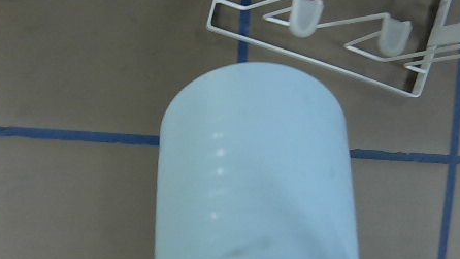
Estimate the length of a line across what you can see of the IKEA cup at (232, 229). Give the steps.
Physical span: about 6.3 cm
Edge pixels: (155, 229), (356, 229)
Span in the image = 356 - 155 = 201 px
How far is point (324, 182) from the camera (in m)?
0.142
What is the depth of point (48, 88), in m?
0.449
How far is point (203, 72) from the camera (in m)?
0.469
